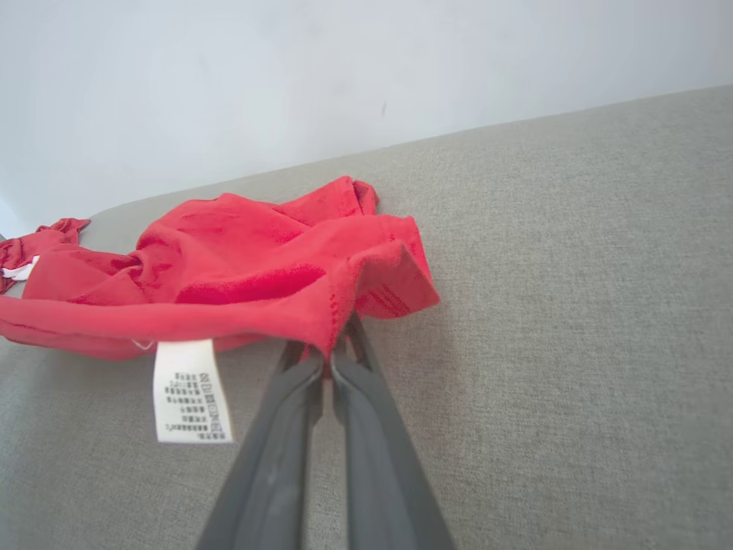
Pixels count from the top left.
Prompt: Which has more distance from the camera: the point at (431,344) or the point at (704,506)?
Response: The point at (431,344)

Prompt: I want to know how far the point at (456,467) is from the camera.
Response: 15.6 cm

Prompt: Please report the distance between the lens and the point at (497,56).
Response: 50.1 cm

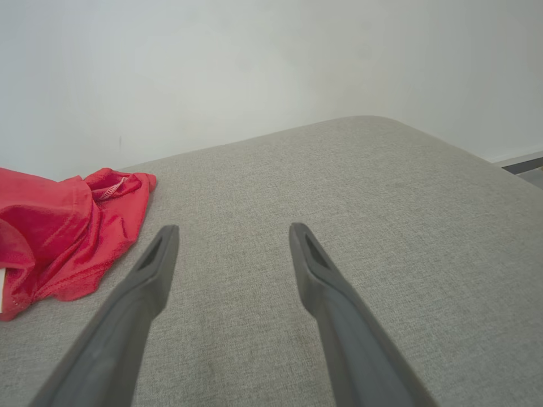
Prompt: Which has more distance from the camera: the point at (237,77) or the point at (392,241)?
Response: The point at (237,77)

Prompt: I want to know how far the point at (283,18) is from the camera.
Response: 50.8 cm

Prompt: Please report the distance between the lens and the point at (137,106).
Response: 51.4 cm

